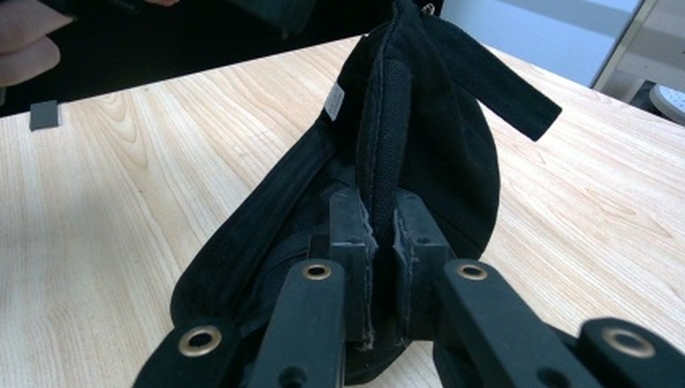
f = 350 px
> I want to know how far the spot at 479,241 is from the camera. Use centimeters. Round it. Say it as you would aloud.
Fifteen centimetres.
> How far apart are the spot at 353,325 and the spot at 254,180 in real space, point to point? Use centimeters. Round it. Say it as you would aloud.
Twenty centimetres.
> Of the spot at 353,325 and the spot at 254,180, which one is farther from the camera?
The spot at 254,180.
